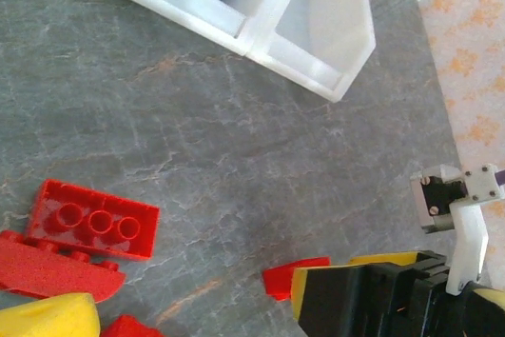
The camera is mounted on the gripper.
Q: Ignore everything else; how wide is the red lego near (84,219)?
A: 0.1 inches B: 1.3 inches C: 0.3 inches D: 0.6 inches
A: B
